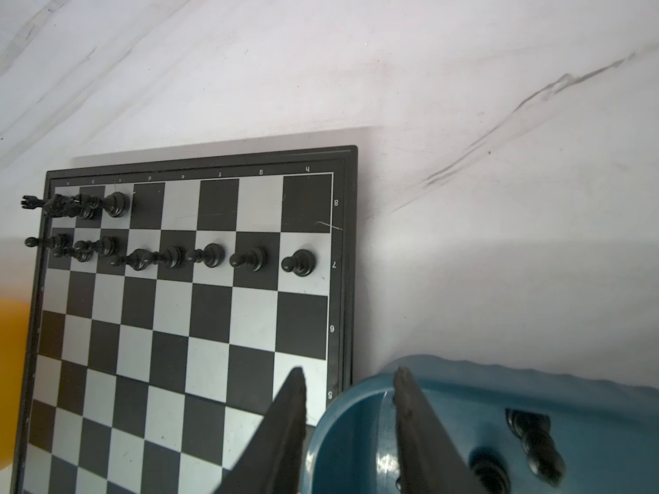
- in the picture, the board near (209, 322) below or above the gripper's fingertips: above
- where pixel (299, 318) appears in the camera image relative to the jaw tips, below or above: above
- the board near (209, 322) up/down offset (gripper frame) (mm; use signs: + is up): -69
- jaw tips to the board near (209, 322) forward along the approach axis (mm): 93
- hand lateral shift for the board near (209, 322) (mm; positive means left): +94
